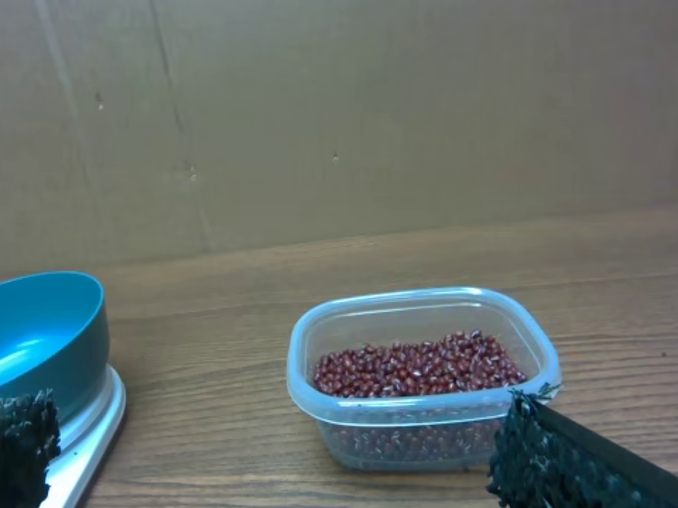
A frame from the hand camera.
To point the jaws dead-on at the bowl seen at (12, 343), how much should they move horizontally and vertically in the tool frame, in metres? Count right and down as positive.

-0.240, 0.169

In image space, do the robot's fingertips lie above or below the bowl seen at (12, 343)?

below

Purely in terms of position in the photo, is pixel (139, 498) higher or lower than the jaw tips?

lower

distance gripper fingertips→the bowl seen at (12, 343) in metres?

0.391

